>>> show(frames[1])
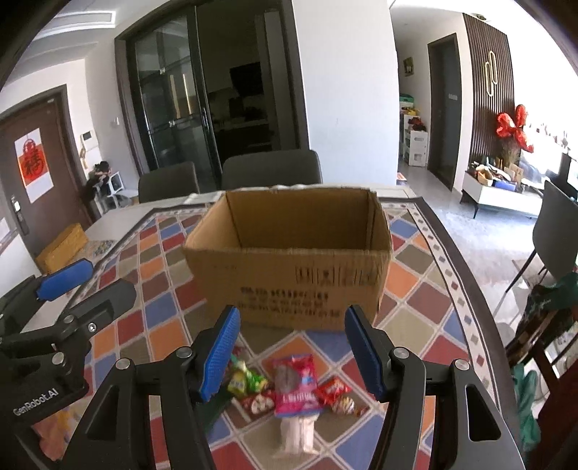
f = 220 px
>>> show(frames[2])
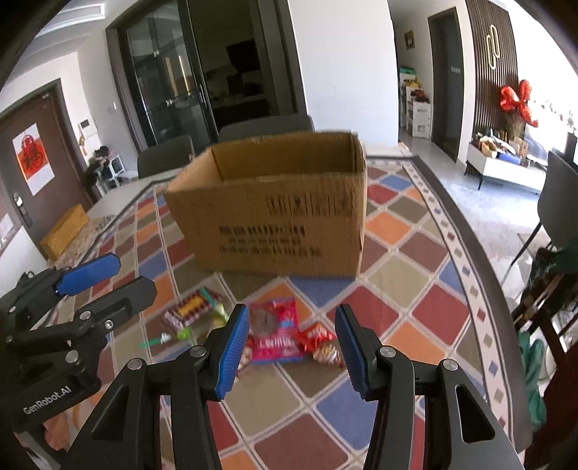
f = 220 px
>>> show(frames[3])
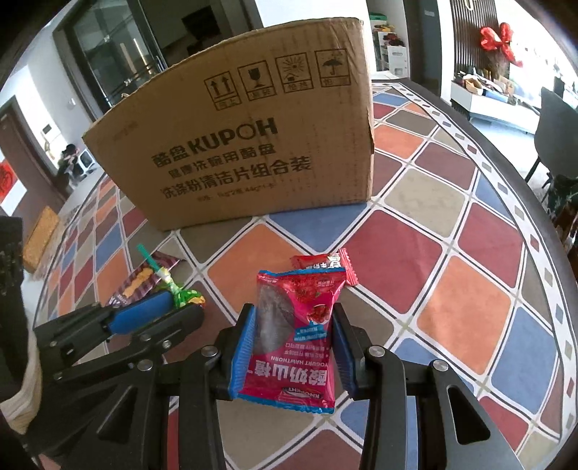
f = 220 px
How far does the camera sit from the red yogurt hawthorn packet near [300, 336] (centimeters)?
9.7 cm
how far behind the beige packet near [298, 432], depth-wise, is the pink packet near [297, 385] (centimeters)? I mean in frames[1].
5.1 cm
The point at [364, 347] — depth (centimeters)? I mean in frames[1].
8.4 cm
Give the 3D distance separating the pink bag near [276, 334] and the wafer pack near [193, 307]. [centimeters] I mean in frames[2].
11.6 cm
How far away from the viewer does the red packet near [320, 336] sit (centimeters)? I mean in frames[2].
21.5 cm
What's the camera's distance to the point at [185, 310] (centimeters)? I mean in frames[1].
34.6 cm
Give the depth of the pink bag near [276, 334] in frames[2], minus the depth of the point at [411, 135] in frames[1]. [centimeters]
-248.7 cm
